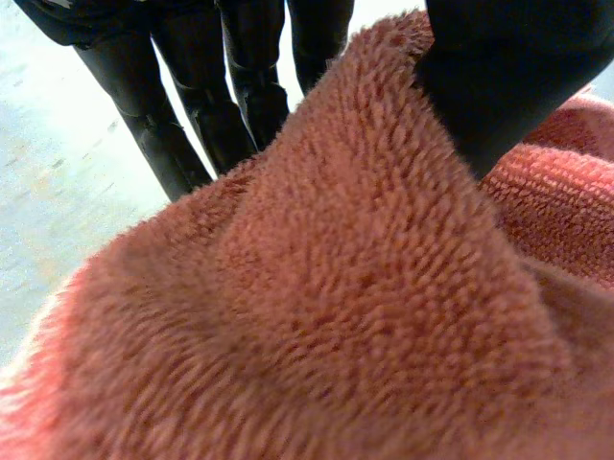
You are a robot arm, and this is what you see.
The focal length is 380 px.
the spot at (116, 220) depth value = 56.8cm
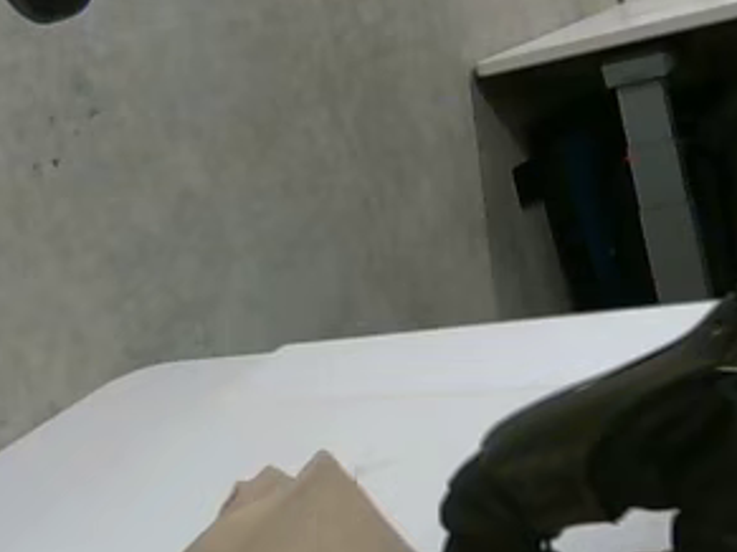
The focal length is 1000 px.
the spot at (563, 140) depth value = 193.5cm
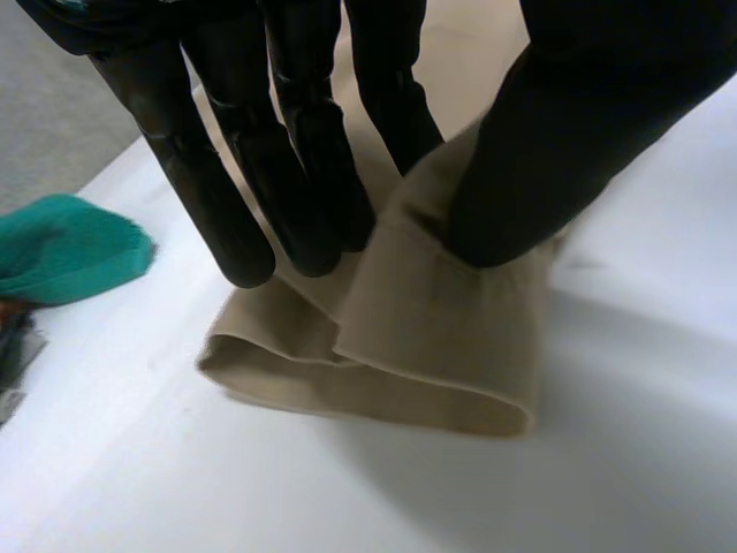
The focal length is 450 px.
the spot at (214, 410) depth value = 18.0cm
